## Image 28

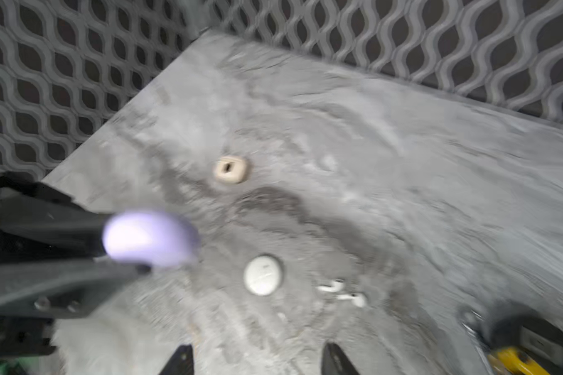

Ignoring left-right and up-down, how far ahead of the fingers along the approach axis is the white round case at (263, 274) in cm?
23.0
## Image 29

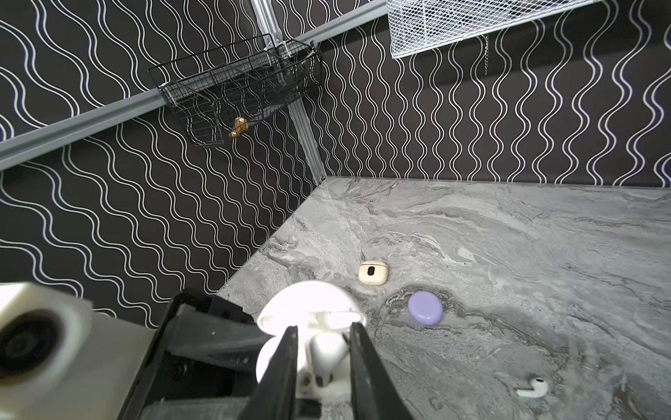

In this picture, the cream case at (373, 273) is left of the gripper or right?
right
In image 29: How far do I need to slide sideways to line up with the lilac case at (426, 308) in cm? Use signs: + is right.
15.6
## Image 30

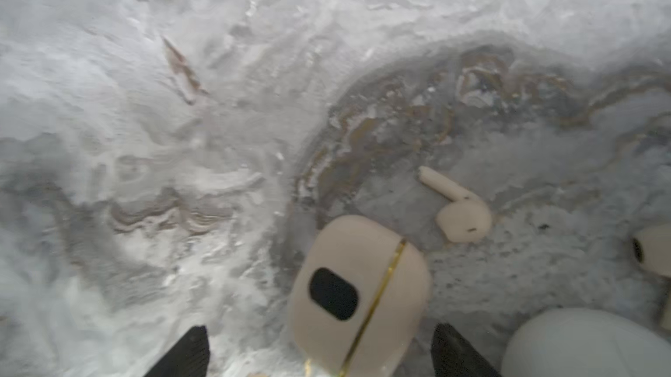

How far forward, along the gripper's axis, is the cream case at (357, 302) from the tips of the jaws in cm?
1.0
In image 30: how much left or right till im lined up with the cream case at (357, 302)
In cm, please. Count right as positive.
1.4
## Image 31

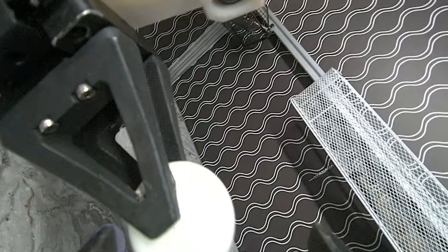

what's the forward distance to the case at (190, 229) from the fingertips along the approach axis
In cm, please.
0.8
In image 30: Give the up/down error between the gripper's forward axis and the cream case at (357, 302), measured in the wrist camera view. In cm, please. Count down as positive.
-0.5
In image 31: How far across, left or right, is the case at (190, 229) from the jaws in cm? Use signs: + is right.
-0.9
